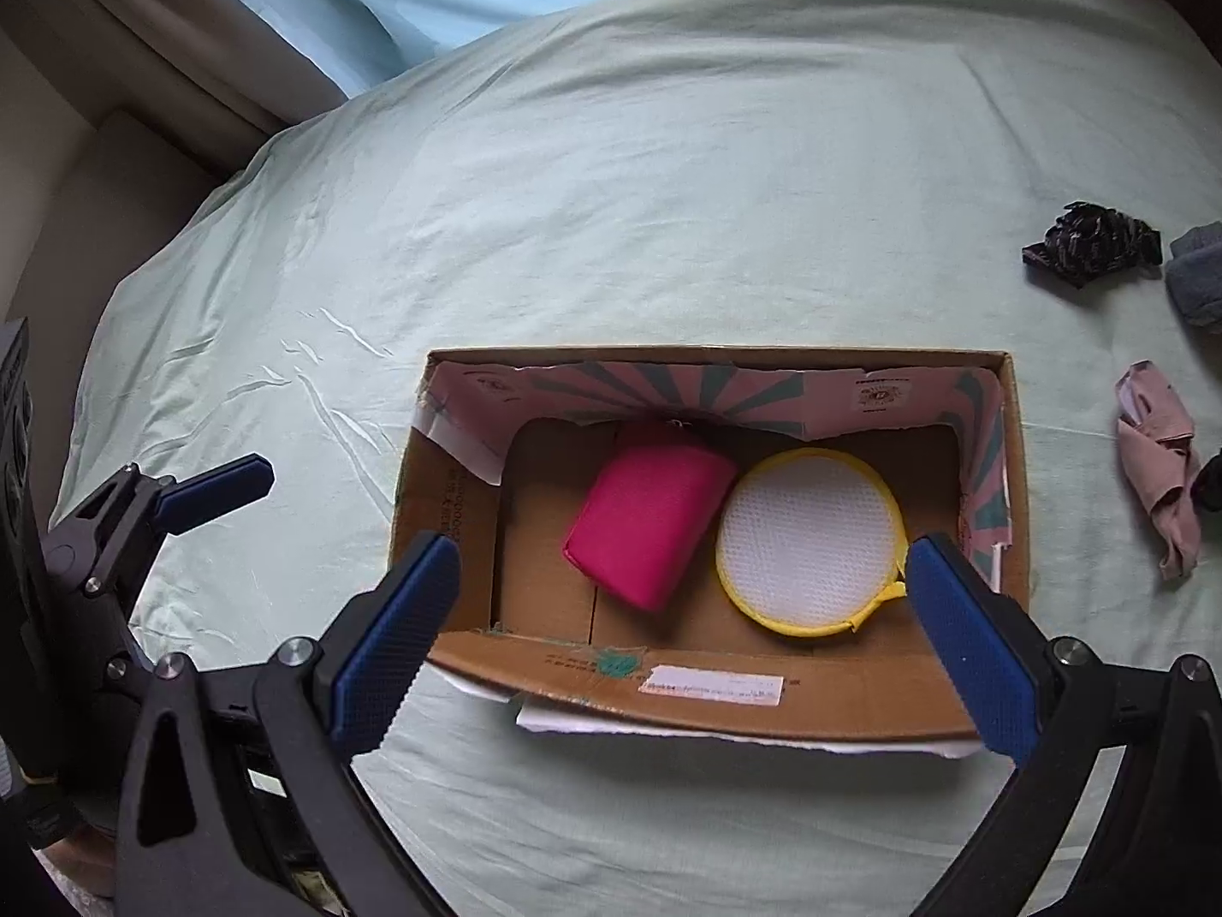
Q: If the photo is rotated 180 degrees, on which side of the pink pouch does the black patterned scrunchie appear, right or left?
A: left
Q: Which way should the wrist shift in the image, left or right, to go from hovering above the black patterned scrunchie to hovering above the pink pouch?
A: left
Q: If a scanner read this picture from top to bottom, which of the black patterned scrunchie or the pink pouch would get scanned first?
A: the black patterned scrunchie
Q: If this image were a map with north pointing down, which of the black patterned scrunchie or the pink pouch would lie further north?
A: the pink pouch
